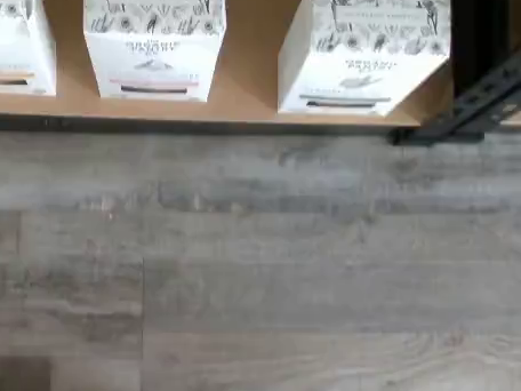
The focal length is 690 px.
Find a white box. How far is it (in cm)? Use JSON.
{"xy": [153, 34], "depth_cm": 59.5}
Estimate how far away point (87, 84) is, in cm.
77.4
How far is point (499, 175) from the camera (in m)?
0.846
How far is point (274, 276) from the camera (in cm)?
83.0
